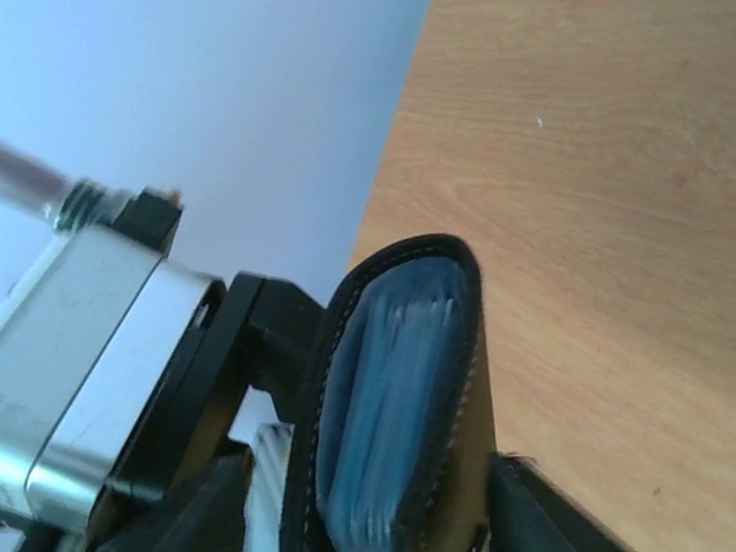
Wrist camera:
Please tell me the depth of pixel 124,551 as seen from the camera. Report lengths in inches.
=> 2.4 in
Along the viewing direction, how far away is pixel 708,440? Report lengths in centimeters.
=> 21.6 cm
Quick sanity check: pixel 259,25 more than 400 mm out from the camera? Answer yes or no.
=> yes
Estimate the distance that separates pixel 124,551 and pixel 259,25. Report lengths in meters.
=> 0.533 m
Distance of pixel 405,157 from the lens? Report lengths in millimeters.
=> 480 mm
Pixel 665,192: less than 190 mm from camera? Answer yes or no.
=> no
